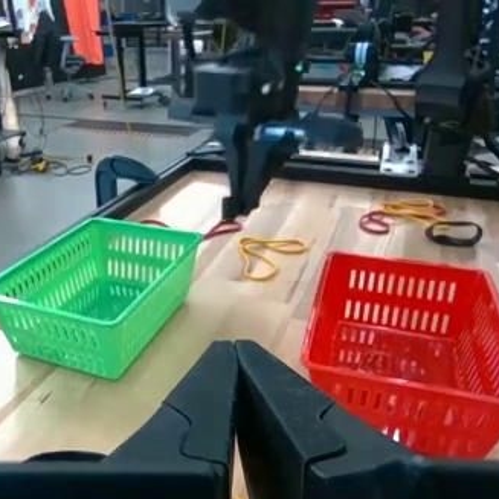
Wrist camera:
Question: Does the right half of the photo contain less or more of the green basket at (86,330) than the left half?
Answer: less

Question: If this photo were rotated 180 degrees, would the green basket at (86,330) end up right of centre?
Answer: yes

